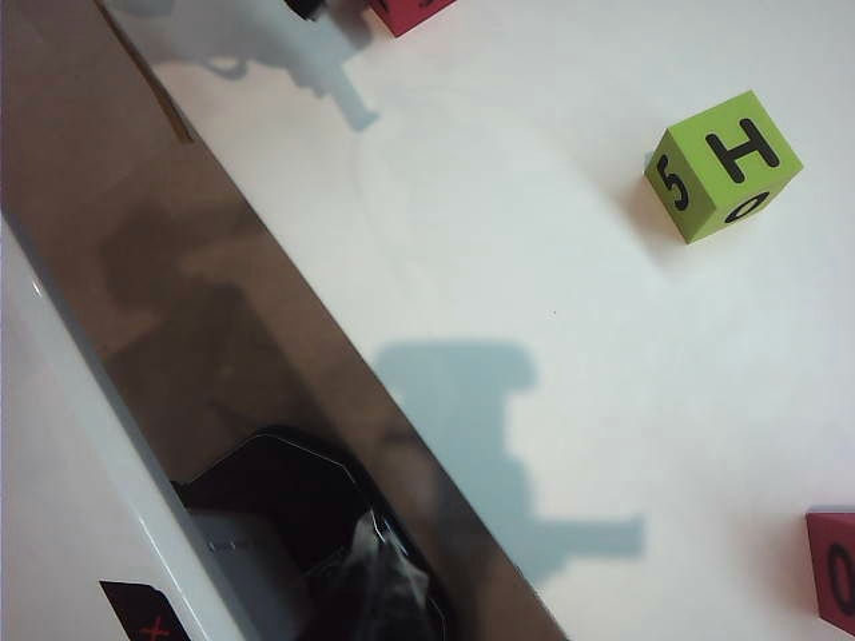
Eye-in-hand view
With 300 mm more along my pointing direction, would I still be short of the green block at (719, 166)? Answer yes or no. no
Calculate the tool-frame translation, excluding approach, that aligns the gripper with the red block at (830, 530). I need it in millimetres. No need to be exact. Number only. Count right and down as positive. [+196, +158]
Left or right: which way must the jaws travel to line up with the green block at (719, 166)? right
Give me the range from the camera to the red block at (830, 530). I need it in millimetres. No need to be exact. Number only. 292
